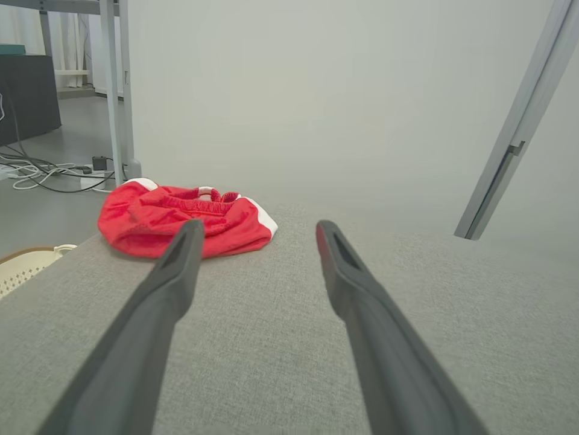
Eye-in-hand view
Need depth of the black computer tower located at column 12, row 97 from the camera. It's 145.7 cm away.
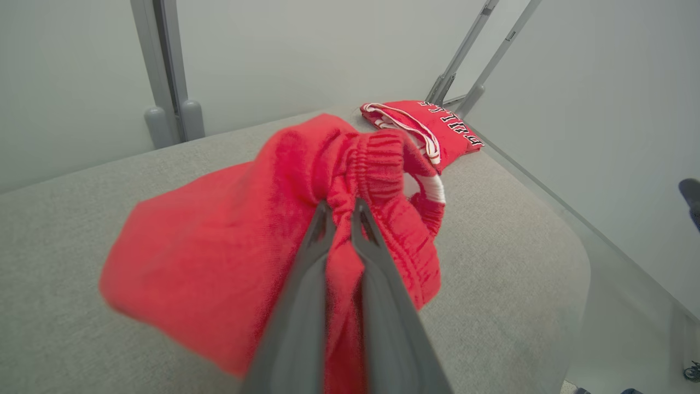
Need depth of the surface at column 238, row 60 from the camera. It's 55.0 cm away.
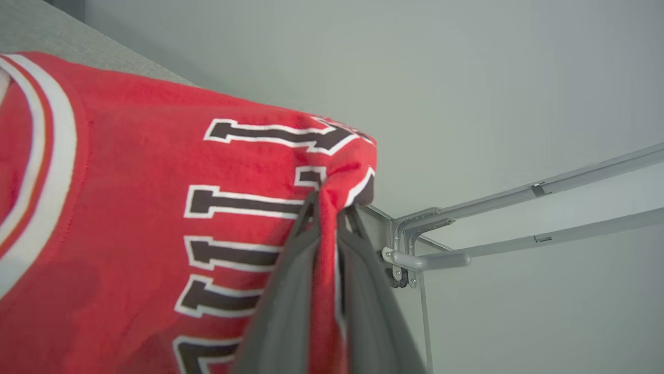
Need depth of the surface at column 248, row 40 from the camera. It's 41.3 cm away.
